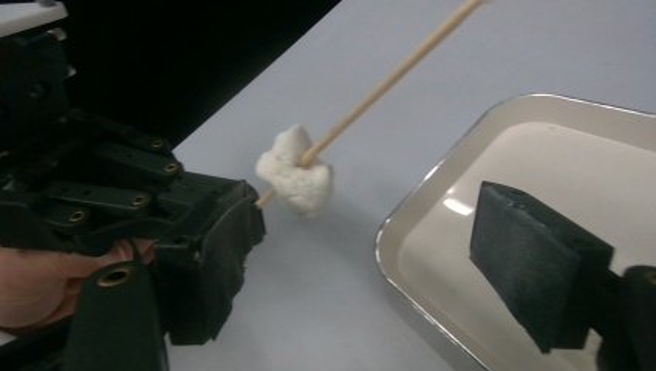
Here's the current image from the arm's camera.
> For this image, determine the depth of pixel (x=539, y=280).
3.1 in
> How far would I have to move to get from pixel (x=514, y=271) to pixel (x=427, y=112) in a straight line?
7.9 in
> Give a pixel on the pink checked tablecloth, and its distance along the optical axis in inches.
Not in the image
